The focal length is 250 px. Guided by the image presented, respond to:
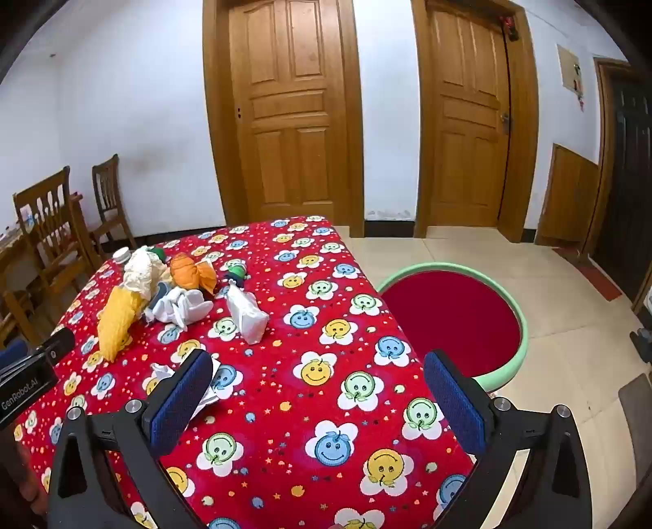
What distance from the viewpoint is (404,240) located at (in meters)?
1.637

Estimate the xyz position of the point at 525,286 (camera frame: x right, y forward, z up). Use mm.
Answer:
(1229, 1137, -49)

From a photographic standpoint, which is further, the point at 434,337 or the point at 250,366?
the point at 434,337

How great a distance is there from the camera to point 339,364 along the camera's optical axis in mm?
216

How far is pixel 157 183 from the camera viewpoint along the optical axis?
1546mm

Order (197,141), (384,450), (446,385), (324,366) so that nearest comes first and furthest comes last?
(446,385), (384,450), (324,366), (197,141)

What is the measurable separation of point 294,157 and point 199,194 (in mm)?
737

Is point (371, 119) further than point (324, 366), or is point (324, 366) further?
point (371, 119)

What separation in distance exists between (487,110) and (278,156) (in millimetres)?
1646

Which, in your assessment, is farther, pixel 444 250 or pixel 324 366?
pixel 444 250

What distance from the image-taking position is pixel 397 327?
10.06 inches

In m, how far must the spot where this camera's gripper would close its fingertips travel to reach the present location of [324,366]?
0.097

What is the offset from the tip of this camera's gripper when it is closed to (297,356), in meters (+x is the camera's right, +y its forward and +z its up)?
(-0.023, 0.100, -0.037)

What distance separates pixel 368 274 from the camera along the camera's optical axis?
1.341 m

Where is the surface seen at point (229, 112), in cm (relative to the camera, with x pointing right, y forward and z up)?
(-62.9, 138.2, 115.3)

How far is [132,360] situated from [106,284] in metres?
0.270

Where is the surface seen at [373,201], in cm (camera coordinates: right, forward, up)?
(34.0, 155.8, 49.9)

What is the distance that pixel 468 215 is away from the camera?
1.766m

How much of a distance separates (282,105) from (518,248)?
205.3 centimetres

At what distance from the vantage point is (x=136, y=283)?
24.7cm

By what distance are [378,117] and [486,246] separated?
3.822 feet

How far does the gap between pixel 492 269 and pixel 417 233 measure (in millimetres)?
579

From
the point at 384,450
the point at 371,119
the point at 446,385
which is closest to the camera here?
the point at 446,385

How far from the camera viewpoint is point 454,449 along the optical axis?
0.134 metres

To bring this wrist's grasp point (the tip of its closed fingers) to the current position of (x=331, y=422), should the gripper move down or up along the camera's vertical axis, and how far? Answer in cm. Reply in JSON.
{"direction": "down", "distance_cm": 7.4}

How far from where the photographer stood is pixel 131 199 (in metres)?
1.608

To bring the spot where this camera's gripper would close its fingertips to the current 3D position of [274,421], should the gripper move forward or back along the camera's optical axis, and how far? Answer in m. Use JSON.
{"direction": "forward", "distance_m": 0.044}
